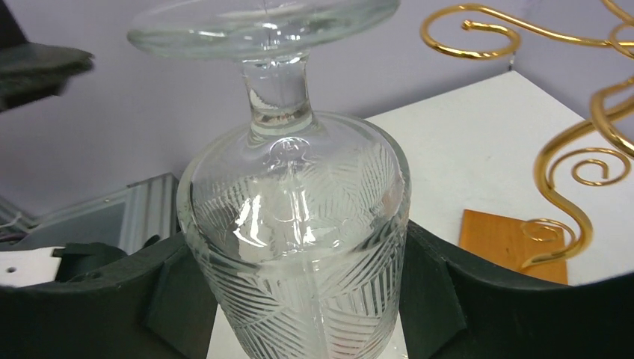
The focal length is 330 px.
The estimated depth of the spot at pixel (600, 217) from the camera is 43.5cm.
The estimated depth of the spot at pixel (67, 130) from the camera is 53.5cm.
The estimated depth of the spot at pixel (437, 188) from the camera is 51.5cm.
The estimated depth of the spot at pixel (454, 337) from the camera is 7.9cm.
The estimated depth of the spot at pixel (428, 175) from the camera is 53.7cm.
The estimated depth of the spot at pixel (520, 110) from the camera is 59.9cm.
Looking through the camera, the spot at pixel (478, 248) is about 41.9cm away.
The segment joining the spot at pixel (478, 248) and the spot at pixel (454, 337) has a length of 38.7cm.
